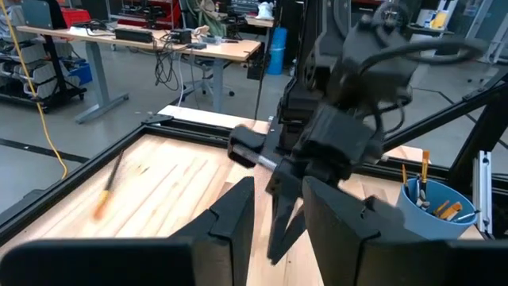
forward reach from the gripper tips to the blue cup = 159 mm
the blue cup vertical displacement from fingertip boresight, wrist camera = 145 mm down
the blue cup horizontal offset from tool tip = 205 mm to the right
